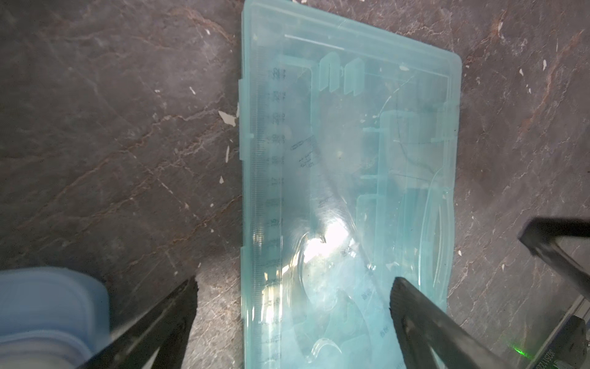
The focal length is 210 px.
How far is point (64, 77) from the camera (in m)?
0.081
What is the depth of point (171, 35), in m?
0.092
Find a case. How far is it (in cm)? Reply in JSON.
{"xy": [351, 143], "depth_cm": 13.2}
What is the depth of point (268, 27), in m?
0.108
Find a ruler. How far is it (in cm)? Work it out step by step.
Location: (269, 191)
Edge pixels: (252, 214), (281, 214)
Span in the image = 281 − 252 = 29 px
True span ≈ 1.6 cm
Depth = focal length × true span ÷ span in the image = 210 × 1.6 ÷ 29 = 11.6 cm
